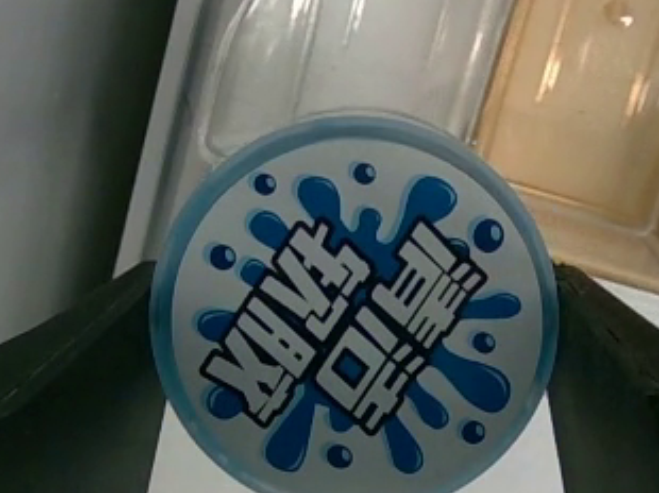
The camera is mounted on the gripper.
<question>Please determine how far apart the spot at (362, 449) and the spot at (402, 166) are.
[A] 4.3 cm
[B] 2.0 cm
[C] 9.2 cm</question>
<answer>A</answer>
<question>How long would a straight line from the spot at (362, 69) to the spot at (279, 279) be?
[A] 19.2 cm
[B] 12.7 cm</question>
<answer>A</answer>
<question>The spot at (64, 434) is how far from the camera?
[A] 18.8 cm
[B] 10.2 cm</question>
<answer>B</answer>
<question>What is the distance between the camera and the spot at (279, 279)?
[A] 55.6 cm
[B] 118.5 cm
[C] 12.2 cm
[D] 26.1 cm</question>
<answer>C</answer>
<question>What is the depth value of the spot at (362, 449)?
[A] 52.8 cm
[B] 32.8 cm
[C] 20.4 cm
[D] 12.7 cm</question>
<answer>D</answer>
<question>Camera distance of the spot at (402, 166)?
[A] 34.6 cm
[B] 20.2 cm
[C] 6.9 cm
[D] 11.8 cm</question>
<answer>D</answer>
